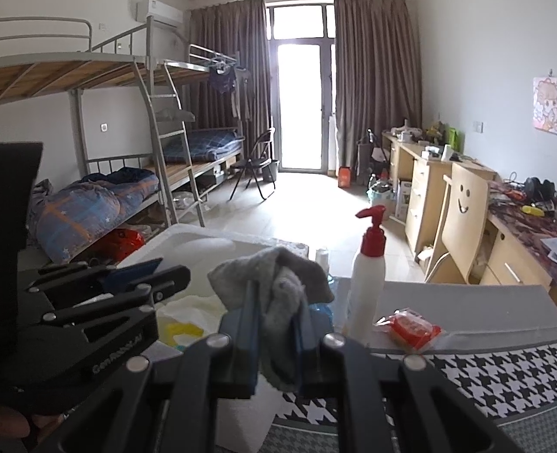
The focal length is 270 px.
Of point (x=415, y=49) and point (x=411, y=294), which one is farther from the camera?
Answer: point (x=415, y=49)
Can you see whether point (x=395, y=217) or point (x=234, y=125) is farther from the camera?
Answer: point (x=234, y=125)
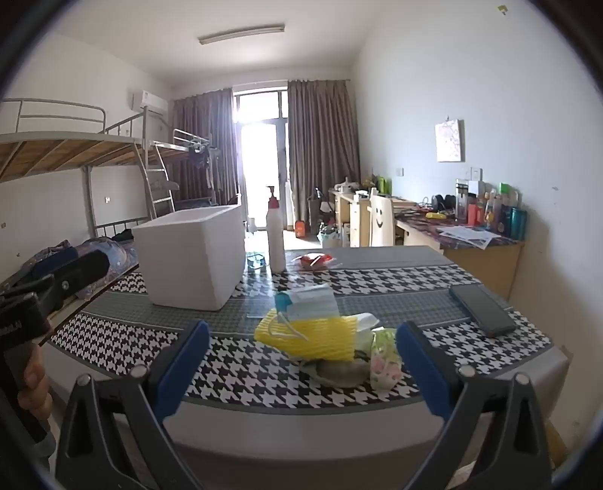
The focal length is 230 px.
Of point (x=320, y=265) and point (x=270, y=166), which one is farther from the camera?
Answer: point (x=270, y=166)
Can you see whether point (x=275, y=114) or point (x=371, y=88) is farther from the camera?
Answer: point (x=275, y=114)
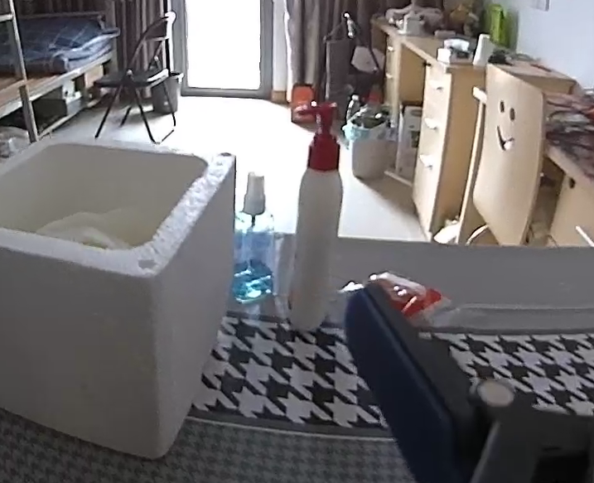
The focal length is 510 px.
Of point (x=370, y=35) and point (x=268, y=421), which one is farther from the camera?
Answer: point (x=370, y=35)
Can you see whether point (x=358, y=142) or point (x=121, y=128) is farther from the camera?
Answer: point (x=121, y=128)
